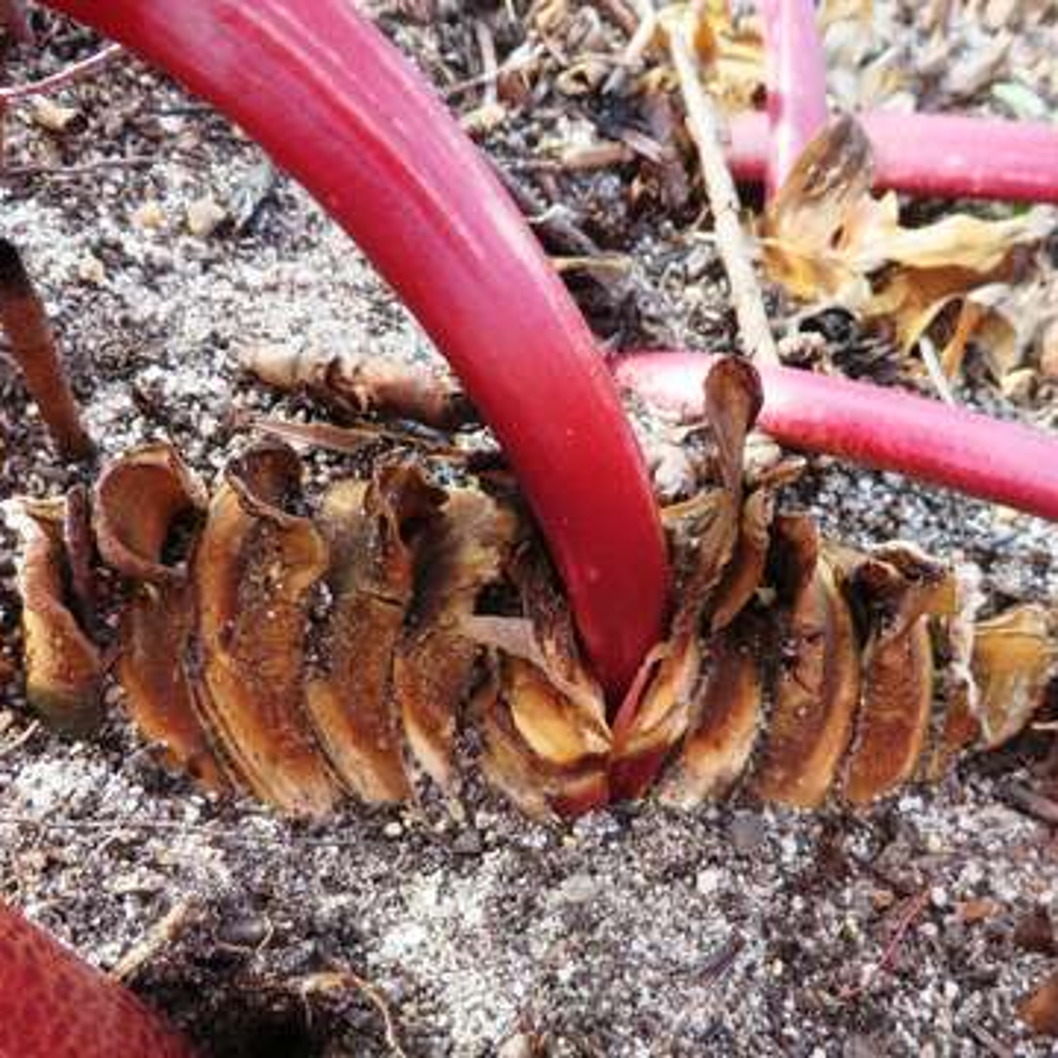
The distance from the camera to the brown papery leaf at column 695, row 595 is 37.3 centimeters.
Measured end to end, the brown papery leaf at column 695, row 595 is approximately 6.5 centimeters.
